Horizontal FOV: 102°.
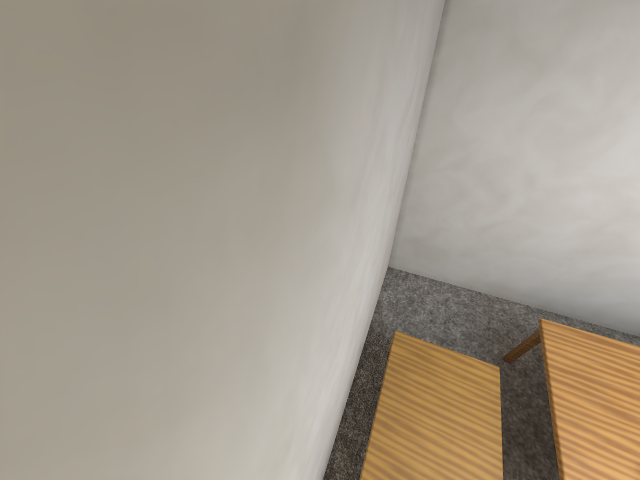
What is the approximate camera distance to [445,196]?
2.431m

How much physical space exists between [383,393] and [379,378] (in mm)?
547

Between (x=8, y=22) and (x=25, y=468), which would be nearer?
(x=8, y=22)

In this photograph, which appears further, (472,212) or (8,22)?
(472,212)

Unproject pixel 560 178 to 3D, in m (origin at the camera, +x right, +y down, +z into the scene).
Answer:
(1.814, -0.464, 1.958)

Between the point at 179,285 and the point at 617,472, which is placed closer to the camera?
the point at 179,285

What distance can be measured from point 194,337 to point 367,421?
8.750 ft

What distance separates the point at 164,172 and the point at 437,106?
88.68 inches

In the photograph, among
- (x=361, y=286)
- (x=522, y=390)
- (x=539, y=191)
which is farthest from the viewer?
(x=522, y=390)

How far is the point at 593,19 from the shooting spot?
138.2cm

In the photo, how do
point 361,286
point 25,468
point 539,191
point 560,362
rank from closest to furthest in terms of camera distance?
point 25,468
point 361,286
point 560,362
point 539,191

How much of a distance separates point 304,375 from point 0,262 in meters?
0.609

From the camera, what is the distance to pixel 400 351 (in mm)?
2248

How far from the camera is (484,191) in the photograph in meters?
2.253

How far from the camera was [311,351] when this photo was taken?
622 mm

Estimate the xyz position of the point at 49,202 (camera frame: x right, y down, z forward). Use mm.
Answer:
(-115, -16, 110)

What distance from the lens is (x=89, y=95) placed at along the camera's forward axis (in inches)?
4.48

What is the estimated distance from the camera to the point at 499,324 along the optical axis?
2847 mm

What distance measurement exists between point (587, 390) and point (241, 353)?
2546mm

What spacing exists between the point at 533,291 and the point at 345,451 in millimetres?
2500

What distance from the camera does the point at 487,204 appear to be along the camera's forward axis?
7.626 feet

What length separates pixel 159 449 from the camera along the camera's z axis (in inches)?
8.36

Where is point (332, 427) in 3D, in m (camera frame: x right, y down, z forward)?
(0.082, 1.234, 1.709)
